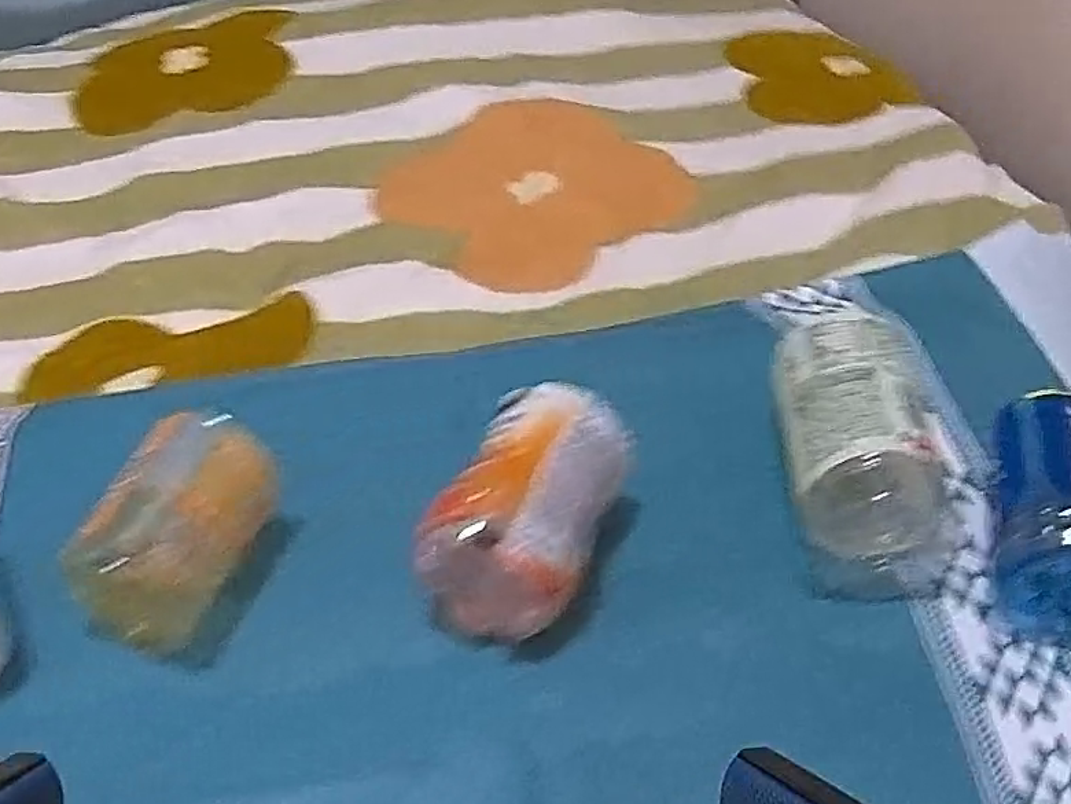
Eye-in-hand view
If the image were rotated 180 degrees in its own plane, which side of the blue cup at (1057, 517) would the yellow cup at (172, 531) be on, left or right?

Right.

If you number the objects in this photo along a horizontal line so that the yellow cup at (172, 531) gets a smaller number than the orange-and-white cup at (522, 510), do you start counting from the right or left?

Left.

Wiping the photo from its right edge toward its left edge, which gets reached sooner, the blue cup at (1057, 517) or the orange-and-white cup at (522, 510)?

The blue cup.

